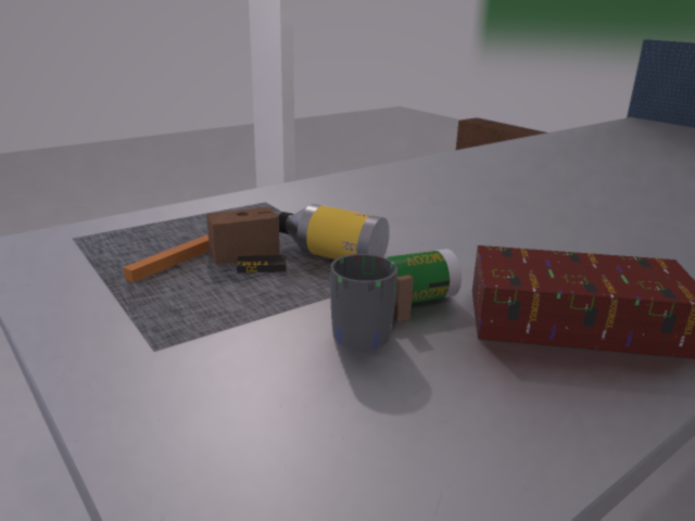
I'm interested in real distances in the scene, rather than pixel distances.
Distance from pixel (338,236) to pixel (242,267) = 12.7 cm
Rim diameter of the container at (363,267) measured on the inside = 6.1 cm
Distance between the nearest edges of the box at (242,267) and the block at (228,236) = 0.8 cm
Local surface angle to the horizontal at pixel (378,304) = 89°
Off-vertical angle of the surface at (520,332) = 0°
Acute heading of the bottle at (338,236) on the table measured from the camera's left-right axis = 27°
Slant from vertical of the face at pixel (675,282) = 90°
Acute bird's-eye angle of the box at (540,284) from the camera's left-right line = 8°
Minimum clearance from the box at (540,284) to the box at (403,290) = 7.1 cm
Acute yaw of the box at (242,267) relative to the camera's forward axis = 83°
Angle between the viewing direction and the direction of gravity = 66°
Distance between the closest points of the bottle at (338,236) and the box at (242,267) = 2.4 cm
